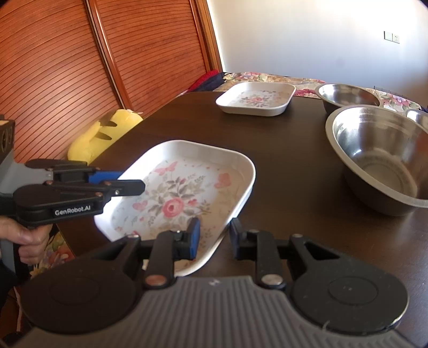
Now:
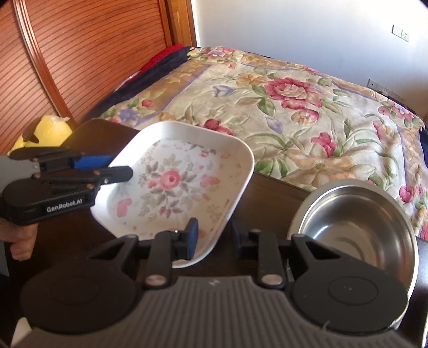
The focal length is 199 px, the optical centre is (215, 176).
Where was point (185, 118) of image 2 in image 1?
hidden
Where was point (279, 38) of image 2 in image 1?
[293, 63]
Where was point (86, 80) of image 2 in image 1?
[149, 91]
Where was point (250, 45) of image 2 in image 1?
[270, 72]
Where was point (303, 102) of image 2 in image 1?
hidden
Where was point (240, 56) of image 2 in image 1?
[265, 77]
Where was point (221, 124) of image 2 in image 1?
hidden
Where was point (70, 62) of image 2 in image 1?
[137, 74]
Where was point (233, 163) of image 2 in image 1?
[287, 89]
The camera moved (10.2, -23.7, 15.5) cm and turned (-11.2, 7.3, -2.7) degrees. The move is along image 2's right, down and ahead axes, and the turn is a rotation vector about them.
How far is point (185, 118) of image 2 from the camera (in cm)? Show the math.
Same point in image 1: hidden, so can't triangulate
Depth by eye ≈ 69.6 cm
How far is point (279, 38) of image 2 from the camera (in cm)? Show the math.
Same point in image 1: (293, 63)
Lens distortion: too large to triangulate
Depth by eye ≈ 137.8 cm
